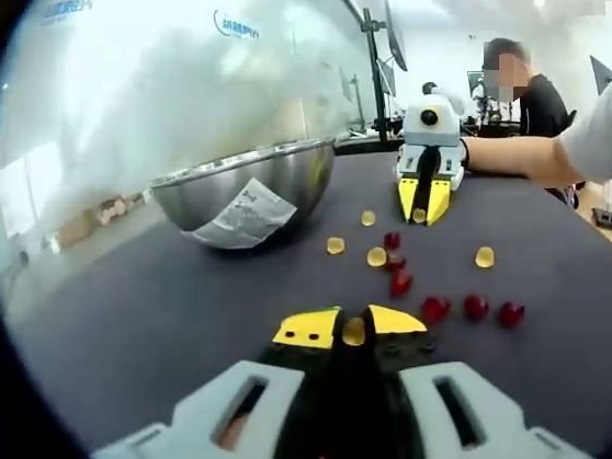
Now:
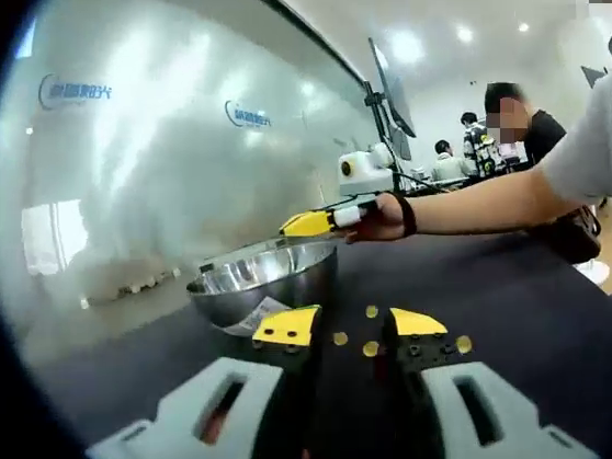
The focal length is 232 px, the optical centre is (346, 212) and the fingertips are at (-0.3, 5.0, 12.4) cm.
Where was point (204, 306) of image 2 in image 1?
[173, 204]
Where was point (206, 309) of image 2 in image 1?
[175, 210]
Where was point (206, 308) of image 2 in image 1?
[175, 208]
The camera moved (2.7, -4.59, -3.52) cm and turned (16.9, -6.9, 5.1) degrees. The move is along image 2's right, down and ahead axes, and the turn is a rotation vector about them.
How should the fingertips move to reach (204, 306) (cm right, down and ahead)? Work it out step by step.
In image 1: (173, 204)
Lens distortion: too large to triangulate
Depth by eye ≈ 18.8 cm
Right of the camera ≈ -14.3 cm
Down from the camera ≈ 9.5 cm
Offset = (right, down, depth) - fingertips = (-14.3, 9.5, 18.8) - (-0.3, 5.0, 12.4) = (-14.0, 4.5, 6.4) cm
Between the fingers? no
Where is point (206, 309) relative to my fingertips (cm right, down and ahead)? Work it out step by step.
In image 1: (175, 210)
Lens distortion: too large to triangulate
Depth by eye ≈ 19.0 cm
Right of the camera ≈ -14.2 cm
Down from the camera ≈ 9.9 cm
Offset = (right, down, depth) - fingertips = (-14.2, 9.9, 19.0) - (-0.3, 5.0, 12.4) = (-13.9, 4.9, 6.6) cm
Between the fingers? no
